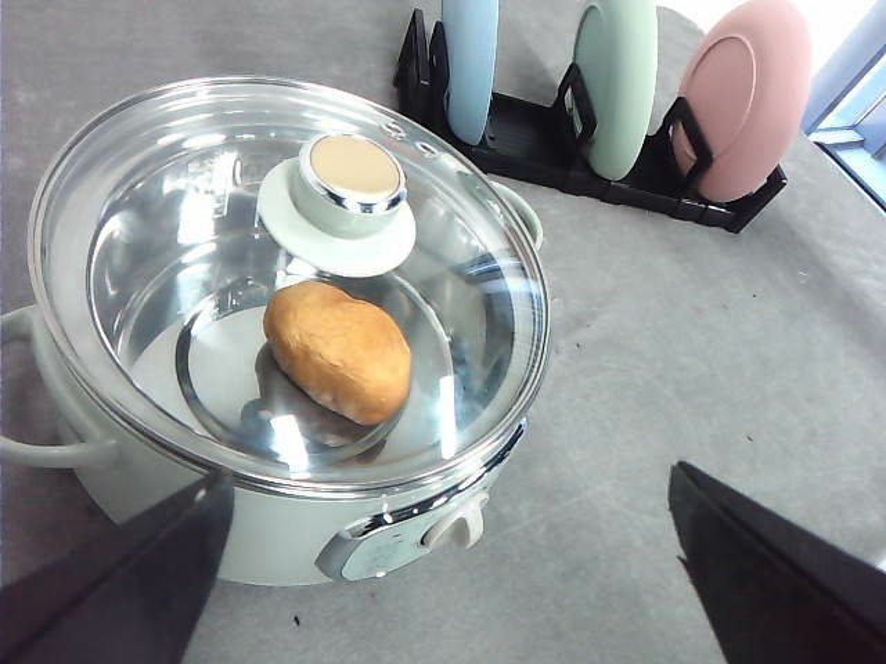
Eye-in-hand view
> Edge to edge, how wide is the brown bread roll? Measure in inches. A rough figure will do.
In reality, the brown bread roll is 2 in wide.
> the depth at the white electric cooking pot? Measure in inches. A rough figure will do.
In this image, the depth of the white electric cooking pot is roughly 13 in.
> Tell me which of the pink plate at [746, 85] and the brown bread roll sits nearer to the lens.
Of the brown bread roll and the pink plate at [746, 85], the one nearer the lens is the brown bread roll.
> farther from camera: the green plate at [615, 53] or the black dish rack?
Out of the green plate at [615, 53] and the black dish rack, the one further from the camera is the black dish rack.
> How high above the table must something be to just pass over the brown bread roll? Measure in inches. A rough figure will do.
Measured up from the table, the highest point of the brown bread roll is at 4 in.
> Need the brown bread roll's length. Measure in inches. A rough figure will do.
The maximum extent of the brown bread roll is roughly 3 in.
